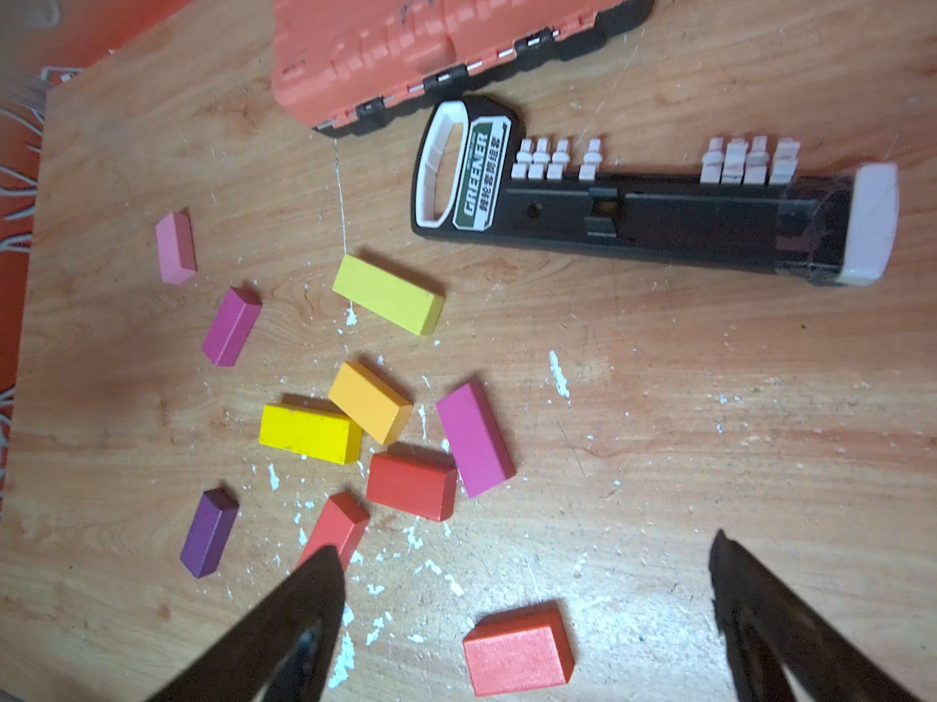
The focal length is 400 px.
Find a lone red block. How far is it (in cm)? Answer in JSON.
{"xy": [518, 650], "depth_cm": 22.3}
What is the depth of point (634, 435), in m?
0.226
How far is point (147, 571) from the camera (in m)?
0.366
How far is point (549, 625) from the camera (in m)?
0.219
